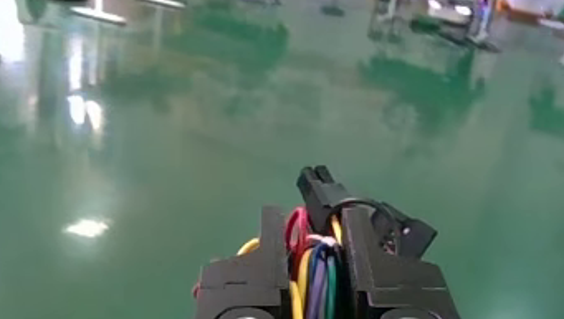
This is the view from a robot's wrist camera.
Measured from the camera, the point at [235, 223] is 2.535 metres away.
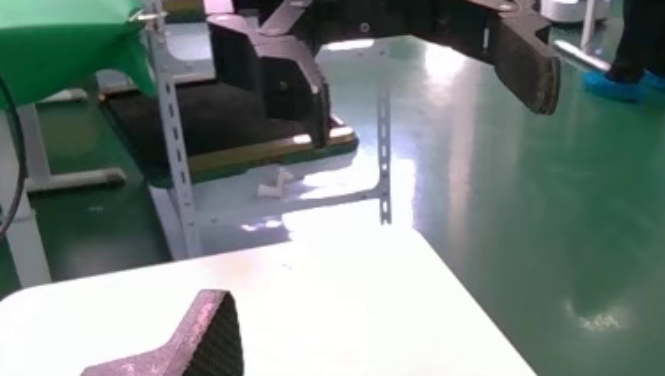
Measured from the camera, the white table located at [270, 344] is 0.914 metres away.
